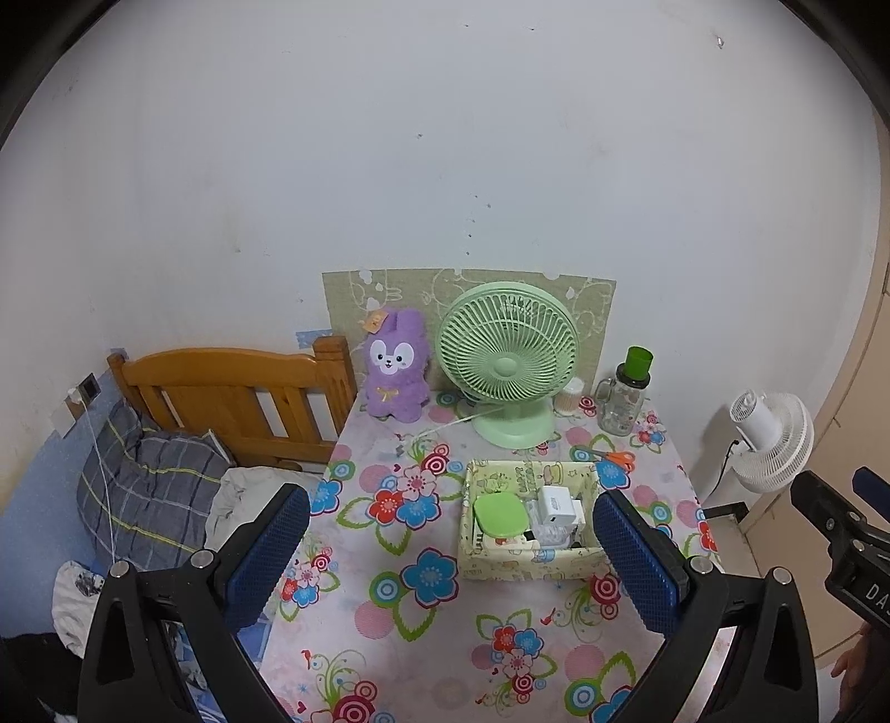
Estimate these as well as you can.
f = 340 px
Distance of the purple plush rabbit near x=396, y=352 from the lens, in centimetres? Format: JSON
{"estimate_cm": 65.6}
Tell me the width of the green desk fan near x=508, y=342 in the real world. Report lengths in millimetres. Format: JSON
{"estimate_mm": 211}
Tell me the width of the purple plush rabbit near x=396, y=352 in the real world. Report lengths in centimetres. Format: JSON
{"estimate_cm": 11.9}
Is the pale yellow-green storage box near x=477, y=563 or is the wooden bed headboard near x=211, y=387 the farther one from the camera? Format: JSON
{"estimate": "wooden bed headboard"}
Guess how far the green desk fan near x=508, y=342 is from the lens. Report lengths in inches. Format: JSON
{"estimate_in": 18.1}
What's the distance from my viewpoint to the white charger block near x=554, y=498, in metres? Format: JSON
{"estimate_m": 0.467}
